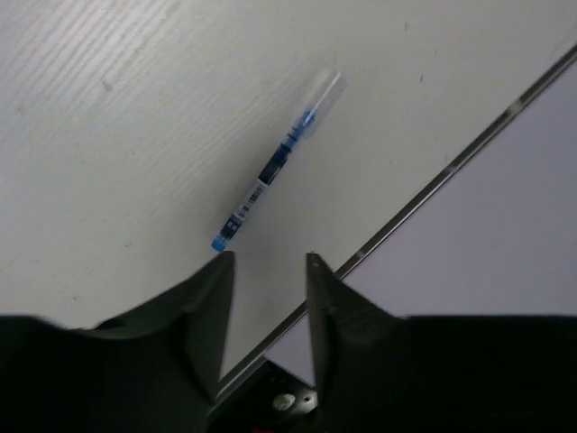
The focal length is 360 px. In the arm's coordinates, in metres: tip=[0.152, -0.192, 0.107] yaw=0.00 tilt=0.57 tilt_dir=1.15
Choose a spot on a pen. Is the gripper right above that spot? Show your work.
Pen: at (270, 166)
Where the gripper would land: (237, 192)
Error right in the image ≈ 0.022 m
Error up in the image ≈ 0.017 m
Image right, in the arm's axes = (cos(yaw), sin(yaw)) = (cos(0.00), sin(0.00)) = (1.000, 0.000)
Image up, in the arm's axes = (-sin(yaw), cos(yaw)) = (0.000, 1.000)
Move = error right × image right + error up × image up = 0.022 × (1.000, 0.000) + 0.017 × (0.000, 1.000) = (0.022, 0.017) m
New position = tip + move = (0.152, -0.192) + (0.022, 0.017) = (0.174, -0.175) m
Distance to move = √(0.022² + 0.017²) = 0.028 m
Lined up (within 0.02 m)? 0.028 ≥ 0.02, so no
